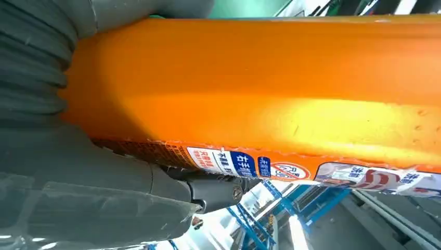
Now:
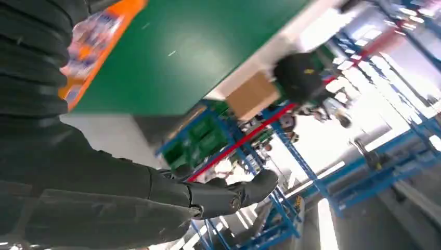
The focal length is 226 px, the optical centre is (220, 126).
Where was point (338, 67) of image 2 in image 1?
hidden
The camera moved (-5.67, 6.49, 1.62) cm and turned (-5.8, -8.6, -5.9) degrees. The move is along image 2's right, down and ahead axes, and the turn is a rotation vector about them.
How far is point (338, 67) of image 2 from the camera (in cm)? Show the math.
In image 1: hidden, so can't triangulate
Depth by eye: about 228.4 cm
